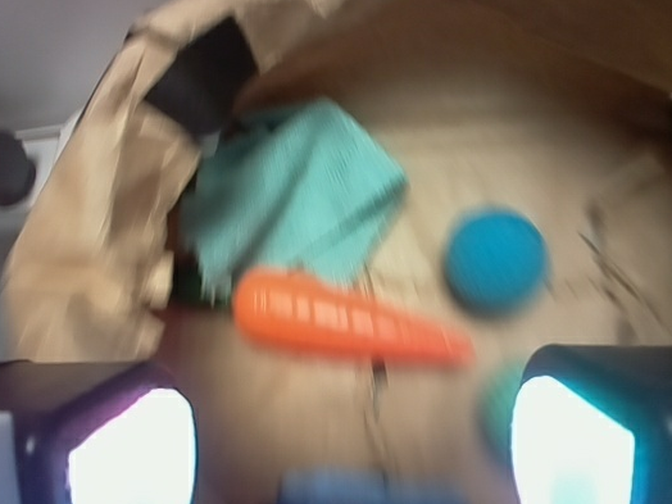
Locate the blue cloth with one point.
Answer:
(287,191)

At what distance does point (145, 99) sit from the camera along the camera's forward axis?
11.2 cm

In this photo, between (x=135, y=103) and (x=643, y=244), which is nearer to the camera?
(x=135, y=103)

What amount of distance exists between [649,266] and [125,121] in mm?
218

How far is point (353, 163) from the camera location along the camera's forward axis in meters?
0.180

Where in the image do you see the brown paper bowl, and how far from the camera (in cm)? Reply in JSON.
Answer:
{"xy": [84, 235], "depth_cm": 11.3}

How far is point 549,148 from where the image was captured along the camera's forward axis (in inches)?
7.71

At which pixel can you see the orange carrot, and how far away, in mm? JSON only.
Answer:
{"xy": [348, 322], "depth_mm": 169}

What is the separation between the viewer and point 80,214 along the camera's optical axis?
113 millimetres

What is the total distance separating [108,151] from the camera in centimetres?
11.1

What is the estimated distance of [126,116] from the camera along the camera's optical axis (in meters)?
0.110

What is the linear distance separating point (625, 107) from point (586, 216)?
0.055 m

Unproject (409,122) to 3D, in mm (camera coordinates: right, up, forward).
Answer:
(35, 61, 198)

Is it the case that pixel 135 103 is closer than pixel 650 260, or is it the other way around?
pixel 135 103

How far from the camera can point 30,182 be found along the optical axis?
0.822ft

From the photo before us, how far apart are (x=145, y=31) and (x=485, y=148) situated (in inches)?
5.98

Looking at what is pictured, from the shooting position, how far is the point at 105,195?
4.42 inches

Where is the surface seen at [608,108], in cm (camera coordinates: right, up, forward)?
(12.8, 6.7, 19.0)

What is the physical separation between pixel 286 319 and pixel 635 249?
16.0 cm
